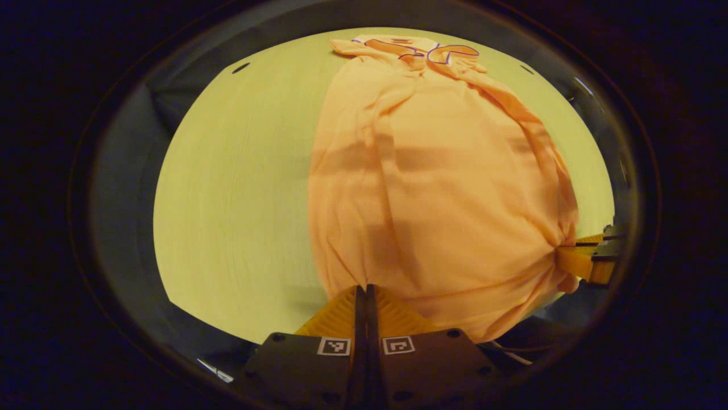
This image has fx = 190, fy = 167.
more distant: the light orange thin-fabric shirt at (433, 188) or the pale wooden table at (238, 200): the pale wooden table
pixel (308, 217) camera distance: 152 millimetres
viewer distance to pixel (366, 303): 108 millimetres
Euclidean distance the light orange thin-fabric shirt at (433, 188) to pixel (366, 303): 111 millimetres
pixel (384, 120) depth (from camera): 153 millimetres
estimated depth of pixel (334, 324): 83 millimetres
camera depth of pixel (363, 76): 171 millimetres
